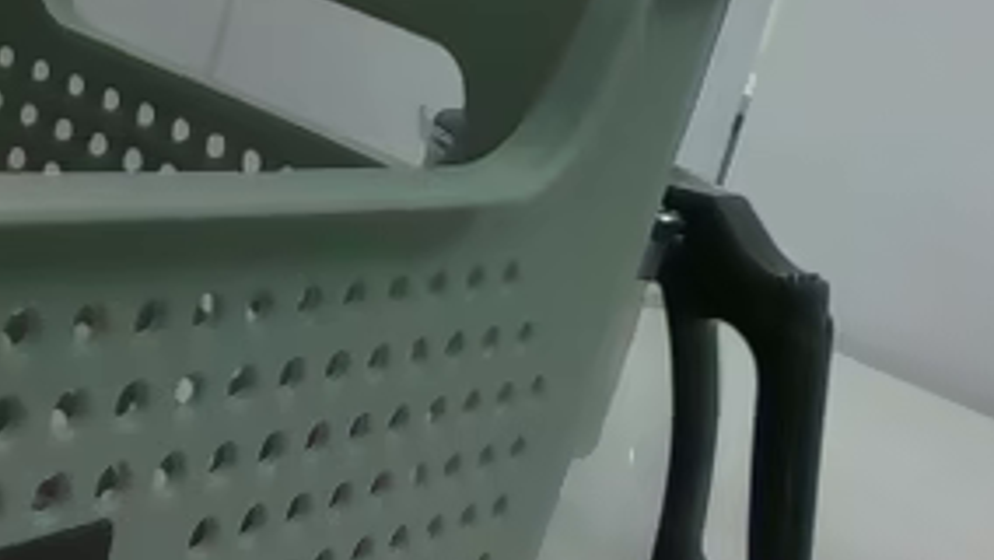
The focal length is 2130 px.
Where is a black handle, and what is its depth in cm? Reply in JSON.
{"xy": [722, 274], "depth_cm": 53.4}
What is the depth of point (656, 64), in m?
0.323
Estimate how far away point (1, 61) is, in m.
0.472
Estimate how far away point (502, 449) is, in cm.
33.1
